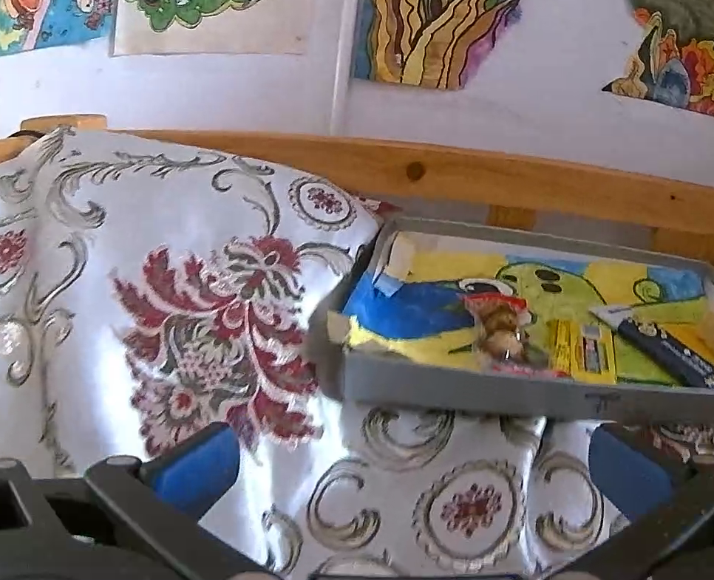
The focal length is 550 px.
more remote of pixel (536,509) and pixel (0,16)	pixel (0,16)
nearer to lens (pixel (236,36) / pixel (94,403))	pixel (94,403)
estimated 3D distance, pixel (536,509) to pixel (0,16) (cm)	89.4
